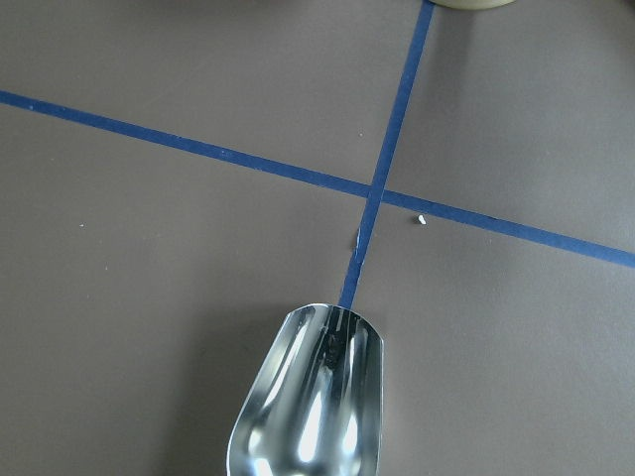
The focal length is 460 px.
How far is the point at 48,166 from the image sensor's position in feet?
1.20

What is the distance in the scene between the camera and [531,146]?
1.128 feet

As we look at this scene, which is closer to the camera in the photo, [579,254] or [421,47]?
[579,254]

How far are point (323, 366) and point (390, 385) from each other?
5.4 cm

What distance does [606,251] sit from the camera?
333 mm

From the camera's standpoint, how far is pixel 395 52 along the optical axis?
357mm

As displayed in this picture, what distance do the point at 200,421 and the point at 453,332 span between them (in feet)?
0.65

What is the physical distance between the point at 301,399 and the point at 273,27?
0.28m

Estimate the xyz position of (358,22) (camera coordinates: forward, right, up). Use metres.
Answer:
(0.362, 0.031, 0.169)

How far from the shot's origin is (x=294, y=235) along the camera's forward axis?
34.9 cm

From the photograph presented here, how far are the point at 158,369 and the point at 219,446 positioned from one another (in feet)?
0.24

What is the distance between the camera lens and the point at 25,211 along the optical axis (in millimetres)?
364

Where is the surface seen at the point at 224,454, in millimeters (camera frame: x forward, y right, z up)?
(336, -69, -160)

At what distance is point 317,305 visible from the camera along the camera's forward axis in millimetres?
337

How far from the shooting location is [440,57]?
355 millimetres

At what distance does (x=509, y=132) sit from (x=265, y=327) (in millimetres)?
235

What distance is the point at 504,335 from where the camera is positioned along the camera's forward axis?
0.33 m

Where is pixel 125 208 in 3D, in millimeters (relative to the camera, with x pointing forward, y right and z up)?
(359, -151, 22)

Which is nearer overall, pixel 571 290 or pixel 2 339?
pixel 571 290

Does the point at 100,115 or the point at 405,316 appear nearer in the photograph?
the point at 405,316

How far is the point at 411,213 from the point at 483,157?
0.07 metres
